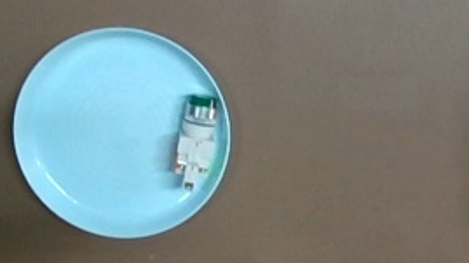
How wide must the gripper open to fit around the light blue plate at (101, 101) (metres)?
~0.185m
